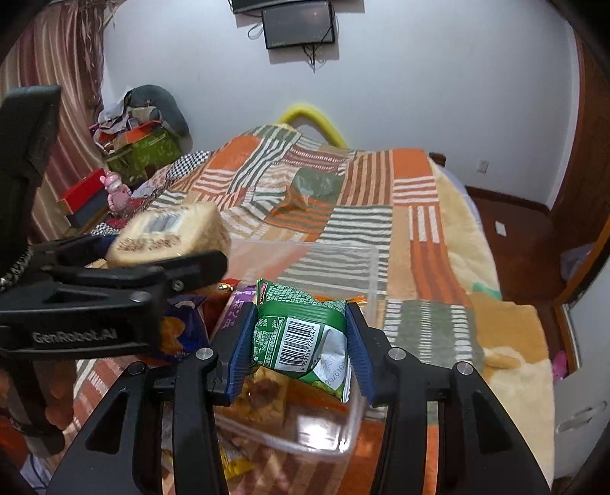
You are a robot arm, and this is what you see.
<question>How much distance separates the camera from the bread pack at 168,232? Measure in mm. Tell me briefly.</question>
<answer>Around 124mm.</answer>
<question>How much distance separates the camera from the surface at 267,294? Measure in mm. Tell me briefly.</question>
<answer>Around 114mm.</answer>
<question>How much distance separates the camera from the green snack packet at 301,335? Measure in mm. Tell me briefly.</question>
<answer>Around 96mm.</answer>
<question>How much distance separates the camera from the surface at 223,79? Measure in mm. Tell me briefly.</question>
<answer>Around 1180mm.</answer>
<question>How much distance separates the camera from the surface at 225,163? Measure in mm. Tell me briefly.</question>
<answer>Around 639mm.</answer>
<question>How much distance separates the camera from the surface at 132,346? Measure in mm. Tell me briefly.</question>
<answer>Around 68mm.</answer>
